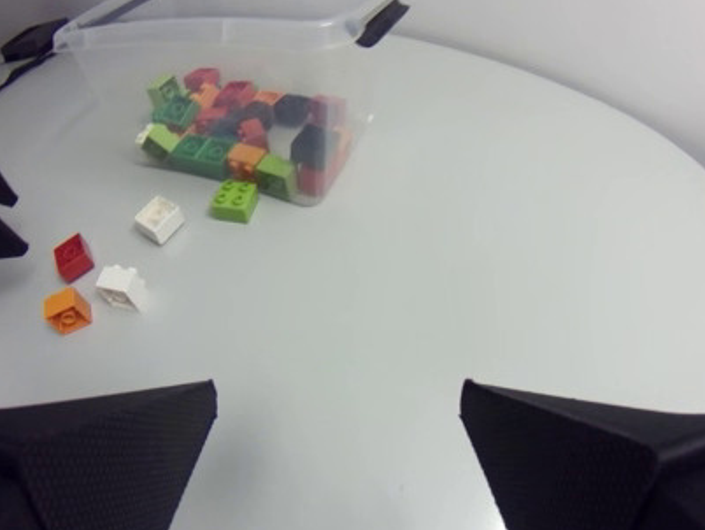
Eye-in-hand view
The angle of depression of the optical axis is 55°.
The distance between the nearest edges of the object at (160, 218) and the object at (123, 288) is 40 millimetres.
